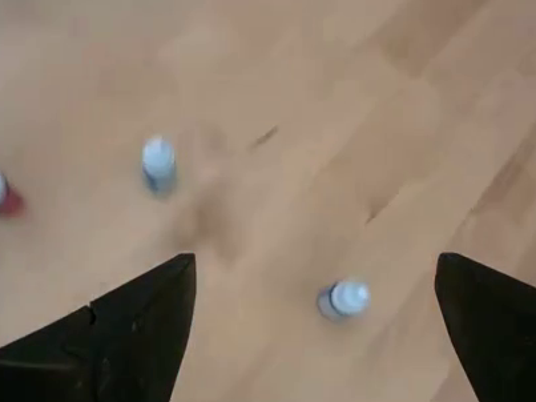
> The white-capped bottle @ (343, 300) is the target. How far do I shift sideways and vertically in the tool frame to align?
Shift 3.2 centimetres right and 7.2 centimetres down.
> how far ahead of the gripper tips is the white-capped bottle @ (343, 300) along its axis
9.7 centimetres forward.
